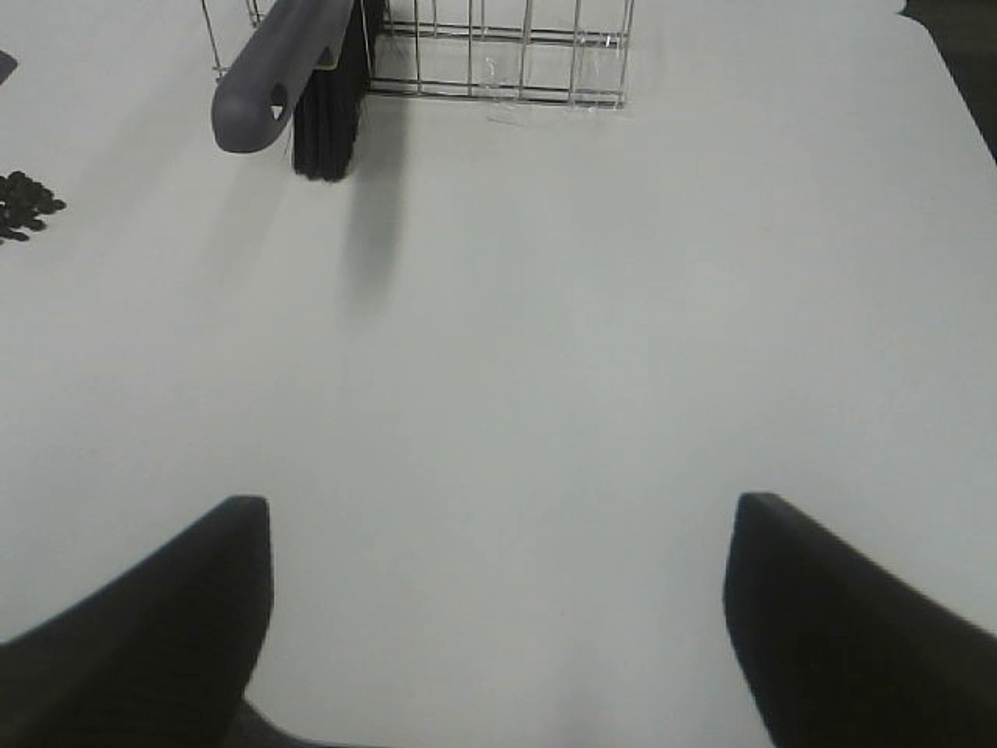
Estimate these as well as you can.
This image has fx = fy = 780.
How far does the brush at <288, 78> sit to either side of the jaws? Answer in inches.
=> left 3.6 inches
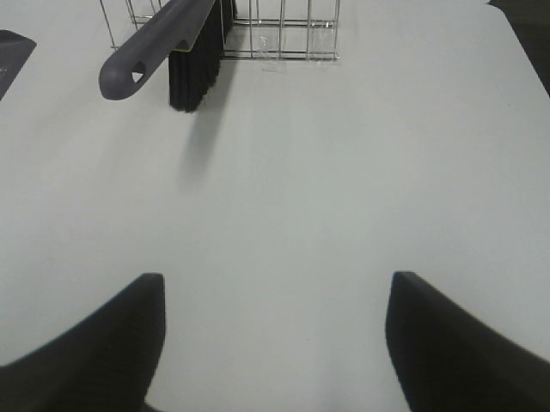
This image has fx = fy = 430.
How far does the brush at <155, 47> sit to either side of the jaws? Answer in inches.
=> left 3.7 inches
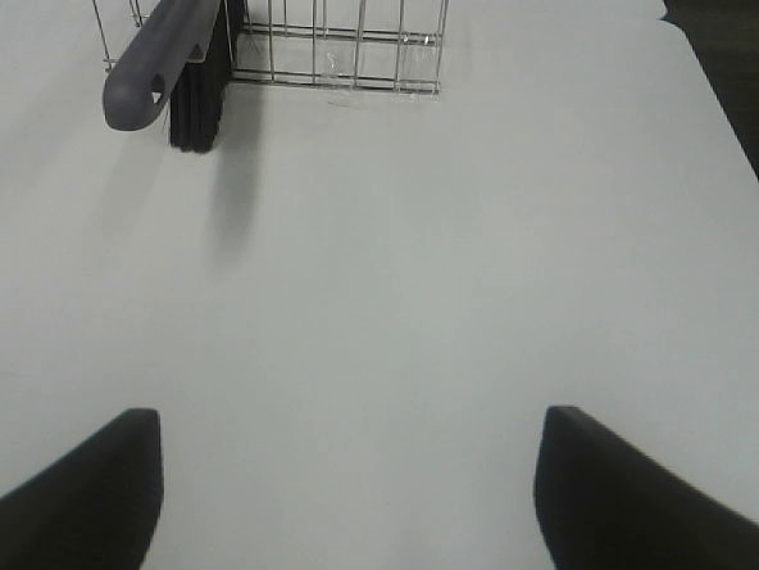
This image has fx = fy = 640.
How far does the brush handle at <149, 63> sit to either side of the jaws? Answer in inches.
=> left 4.1 inches
